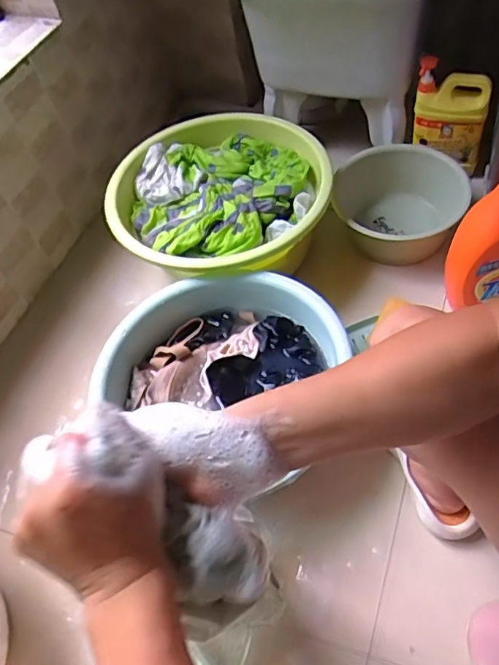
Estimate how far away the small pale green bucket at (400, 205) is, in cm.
109.3
